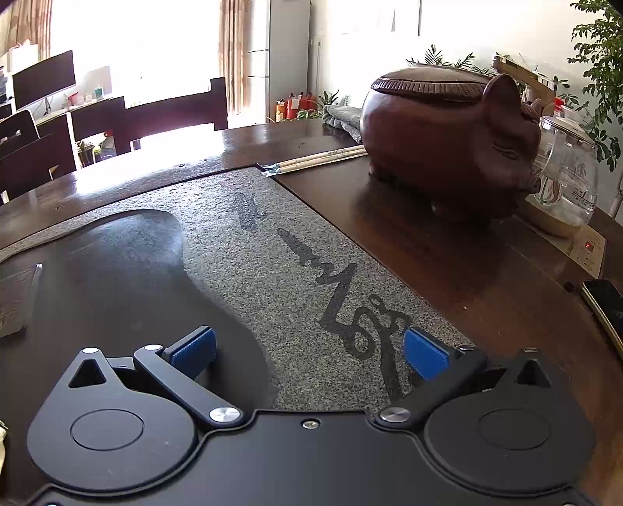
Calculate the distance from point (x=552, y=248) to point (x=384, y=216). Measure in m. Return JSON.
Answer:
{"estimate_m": 0.208}
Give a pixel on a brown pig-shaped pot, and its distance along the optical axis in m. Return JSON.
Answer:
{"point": [451, 140], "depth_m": 0.212}
